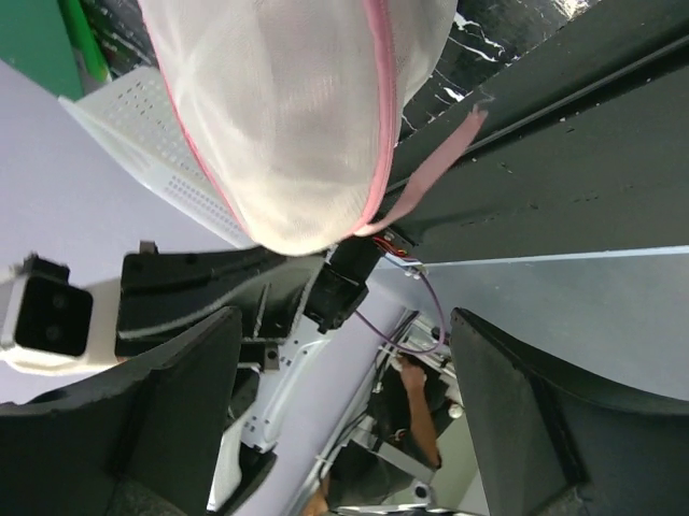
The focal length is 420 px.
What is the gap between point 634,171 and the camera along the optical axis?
235 millimetres

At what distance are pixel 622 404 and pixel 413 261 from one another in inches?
21.95

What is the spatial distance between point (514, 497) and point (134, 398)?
0.082 m

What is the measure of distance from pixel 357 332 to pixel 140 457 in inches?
33.86

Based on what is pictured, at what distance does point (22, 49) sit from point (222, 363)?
69.2cm

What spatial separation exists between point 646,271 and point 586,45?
0.194m

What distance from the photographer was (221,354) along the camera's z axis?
124 mm

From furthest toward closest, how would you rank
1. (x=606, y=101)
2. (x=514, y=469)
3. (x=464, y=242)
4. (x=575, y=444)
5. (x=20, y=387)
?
(x=20, y=387) > (x=464, y=242) > (x=606, y=101) > (x=514, y=469) > (x=575, y=444)

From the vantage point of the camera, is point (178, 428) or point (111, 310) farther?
point (111, 310)

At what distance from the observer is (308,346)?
1.838ft

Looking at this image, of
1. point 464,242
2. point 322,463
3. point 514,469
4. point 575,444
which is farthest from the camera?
point 322,463

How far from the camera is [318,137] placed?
14.0 cm

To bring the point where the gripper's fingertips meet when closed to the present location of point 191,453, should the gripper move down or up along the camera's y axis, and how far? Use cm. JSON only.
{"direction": "down", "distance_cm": 2.7}

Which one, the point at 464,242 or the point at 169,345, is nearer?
the point at 169,345

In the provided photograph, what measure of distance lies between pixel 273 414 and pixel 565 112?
483mm

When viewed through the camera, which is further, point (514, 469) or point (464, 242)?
point (464, 242)

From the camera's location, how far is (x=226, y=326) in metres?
0.128

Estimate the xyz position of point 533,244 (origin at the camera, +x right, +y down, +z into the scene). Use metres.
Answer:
(0.163, -0.016, 0.371)

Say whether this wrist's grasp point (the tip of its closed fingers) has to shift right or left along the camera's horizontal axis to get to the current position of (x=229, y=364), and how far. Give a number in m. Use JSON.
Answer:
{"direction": "left", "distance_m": 0.036}

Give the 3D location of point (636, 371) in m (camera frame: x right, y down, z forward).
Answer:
(0.346, 0.131, 0.500)

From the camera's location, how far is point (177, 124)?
50.3 centimetres

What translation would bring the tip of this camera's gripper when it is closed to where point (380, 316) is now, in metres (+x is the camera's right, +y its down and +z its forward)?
(0.073, 0.101, 0.794)

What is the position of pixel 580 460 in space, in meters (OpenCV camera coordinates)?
(0.036, 0.031, 0.065)

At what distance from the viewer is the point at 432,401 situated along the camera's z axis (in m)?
1.546

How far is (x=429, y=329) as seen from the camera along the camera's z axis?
1014 mm

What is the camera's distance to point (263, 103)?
0.453 ft

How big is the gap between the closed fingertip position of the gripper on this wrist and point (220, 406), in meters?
0.050
